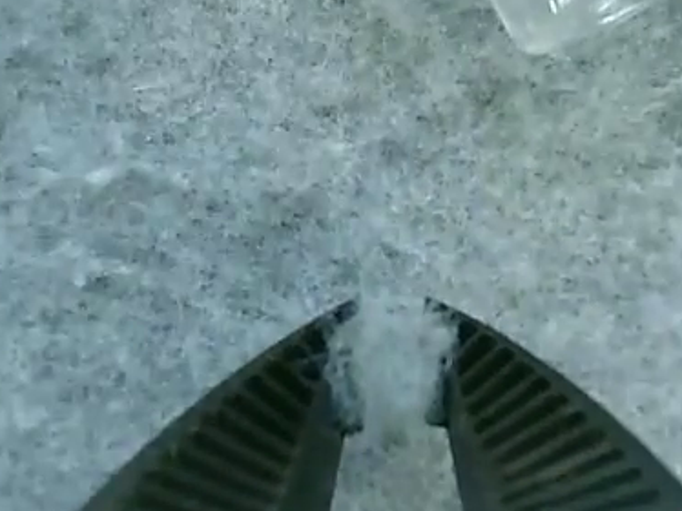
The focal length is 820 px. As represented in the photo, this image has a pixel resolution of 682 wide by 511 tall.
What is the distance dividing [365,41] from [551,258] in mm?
49

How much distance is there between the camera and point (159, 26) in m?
0.146

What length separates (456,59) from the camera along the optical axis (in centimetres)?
13.7

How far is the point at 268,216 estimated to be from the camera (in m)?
0.143

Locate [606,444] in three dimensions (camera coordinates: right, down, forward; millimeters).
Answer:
(31, 22, 95)

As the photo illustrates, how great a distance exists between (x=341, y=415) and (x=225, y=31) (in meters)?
0.069

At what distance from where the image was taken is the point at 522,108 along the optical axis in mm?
135

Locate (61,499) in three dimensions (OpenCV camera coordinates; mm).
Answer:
(-48, 42, 150)

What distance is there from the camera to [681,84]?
131 mm

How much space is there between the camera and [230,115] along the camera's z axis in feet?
0.473

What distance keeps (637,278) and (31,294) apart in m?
0.104

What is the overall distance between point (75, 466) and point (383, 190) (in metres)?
0.071

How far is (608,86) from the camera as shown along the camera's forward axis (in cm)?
13.3

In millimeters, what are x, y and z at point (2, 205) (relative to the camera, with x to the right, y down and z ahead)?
(-60, -9, 151)

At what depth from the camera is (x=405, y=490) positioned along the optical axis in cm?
13.9

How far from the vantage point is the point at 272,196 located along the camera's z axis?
143mm

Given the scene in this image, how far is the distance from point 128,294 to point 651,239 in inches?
3.52

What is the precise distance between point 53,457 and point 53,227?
0.040m
